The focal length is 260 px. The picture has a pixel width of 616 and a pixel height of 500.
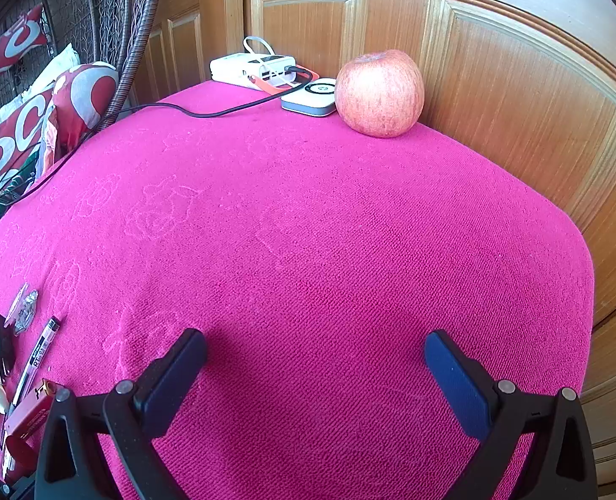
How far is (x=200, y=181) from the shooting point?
0.184 m

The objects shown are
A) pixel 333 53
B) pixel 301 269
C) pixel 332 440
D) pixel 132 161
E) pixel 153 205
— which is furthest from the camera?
pixel 333 53

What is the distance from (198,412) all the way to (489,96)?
0.331 m

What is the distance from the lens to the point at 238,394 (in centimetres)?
9.8

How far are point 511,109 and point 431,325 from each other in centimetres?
22.9

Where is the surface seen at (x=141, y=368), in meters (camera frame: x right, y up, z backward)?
(-0.083, -0.058, -0.100)

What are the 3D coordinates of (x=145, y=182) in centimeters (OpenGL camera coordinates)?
(-14.2, 6.0, -19.0)

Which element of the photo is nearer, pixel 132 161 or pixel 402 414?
pixel 402 414

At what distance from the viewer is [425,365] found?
0.104 metres

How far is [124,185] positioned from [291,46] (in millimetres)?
312

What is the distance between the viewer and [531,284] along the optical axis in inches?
4.94

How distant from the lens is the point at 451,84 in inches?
7.92

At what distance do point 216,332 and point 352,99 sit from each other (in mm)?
198

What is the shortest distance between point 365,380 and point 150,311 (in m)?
0.114

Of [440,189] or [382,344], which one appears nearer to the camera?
[382,344]

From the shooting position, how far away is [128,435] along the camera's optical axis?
4.1 centimetres

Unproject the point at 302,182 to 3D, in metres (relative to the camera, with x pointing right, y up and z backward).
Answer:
(-0.004, 0.048, -0.180)

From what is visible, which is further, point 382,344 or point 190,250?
point 190,250

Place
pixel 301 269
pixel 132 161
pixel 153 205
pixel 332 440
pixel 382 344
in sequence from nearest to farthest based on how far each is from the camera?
pixel 332 440 → pixel 382 344 → pixel 301 269 → pixel 153 205 → pixel 132 161

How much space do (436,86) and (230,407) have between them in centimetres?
32.2

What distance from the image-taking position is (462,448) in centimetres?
7.7

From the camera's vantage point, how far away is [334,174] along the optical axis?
0.185 meters

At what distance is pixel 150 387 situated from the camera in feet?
0.206
